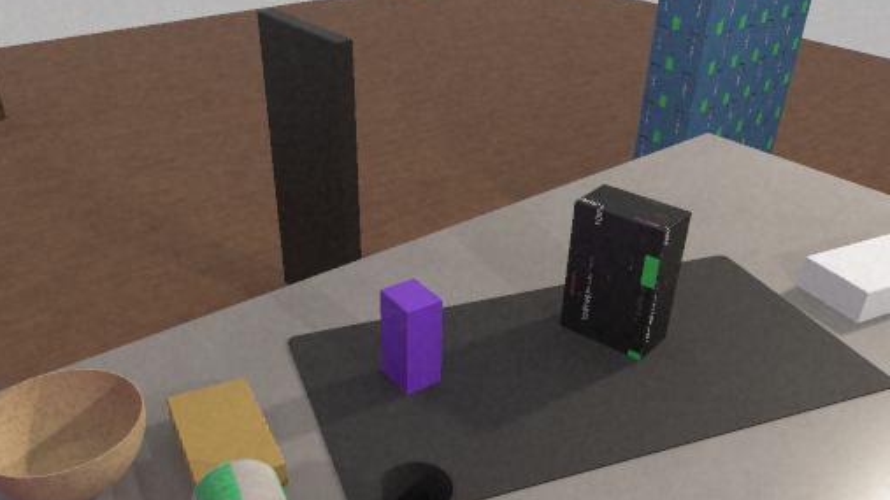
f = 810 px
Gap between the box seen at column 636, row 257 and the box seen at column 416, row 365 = 0.13 m
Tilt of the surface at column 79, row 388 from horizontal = 77°
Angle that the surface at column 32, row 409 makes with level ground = 70°
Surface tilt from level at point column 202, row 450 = 0°
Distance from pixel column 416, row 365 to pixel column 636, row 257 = 0.19 m
